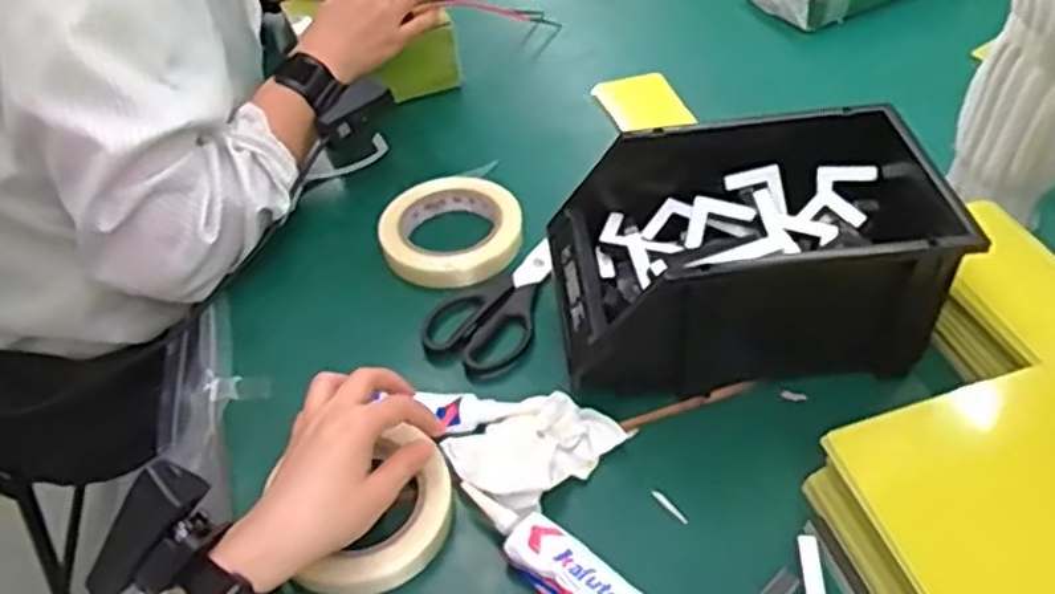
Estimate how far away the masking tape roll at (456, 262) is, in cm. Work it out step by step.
Edge pixels: (376, 231), (522, 231)
Actual span: about 12.1 cm
Span in the image = 522 - 376 = 146 px
Focal length: about 860 px
Depth = focal length * actual span / span in the image = 860 * 12.1 / 146 = 71.3 cm
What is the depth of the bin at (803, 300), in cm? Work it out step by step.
Edge pixels: (552, 275), (981, 229)
Actual span: about 29.9 cm
Span in the image = sqrt((981 - 552)^2 + (275 - 229)^2) = 431 px
Depth = focal length * actual span / span in the image = 860 * 29.9 / 431 = 59.7 cm
